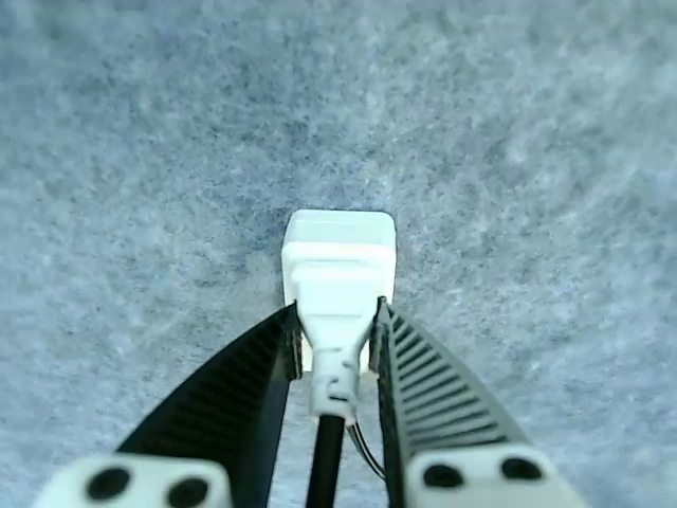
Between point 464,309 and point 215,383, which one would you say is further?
point 464,309

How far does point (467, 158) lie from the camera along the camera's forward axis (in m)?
0.118

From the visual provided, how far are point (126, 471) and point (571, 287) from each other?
0.405 feet

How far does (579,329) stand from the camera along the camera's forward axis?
5.94 inches

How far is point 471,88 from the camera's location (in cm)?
10.7

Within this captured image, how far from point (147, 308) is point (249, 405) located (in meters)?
0.084

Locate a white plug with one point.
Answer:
[336, 284]

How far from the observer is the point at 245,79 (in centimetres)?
11.0

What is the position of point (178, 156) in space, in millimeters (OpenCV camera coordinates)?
(-42, -26, 124)

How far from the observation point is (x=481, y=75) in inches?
4.15

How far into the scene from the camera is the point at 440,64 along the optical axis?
10.5cm

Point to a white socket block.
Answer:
[339,236]

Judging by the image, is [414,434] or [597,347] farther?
[597,347]

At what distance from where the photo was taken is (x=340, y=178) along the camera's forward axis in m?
0.126

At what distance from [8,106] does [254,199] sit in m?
0.065

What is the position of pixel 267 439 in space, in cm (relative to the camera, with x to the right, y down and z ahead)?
(-1.4, 3.7, 9.6)

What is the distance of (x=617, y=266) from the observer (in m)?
0.133

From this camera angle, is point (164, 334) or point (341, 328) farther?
point (164, 334)

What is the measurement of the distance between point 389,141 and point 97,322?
12.3 cm
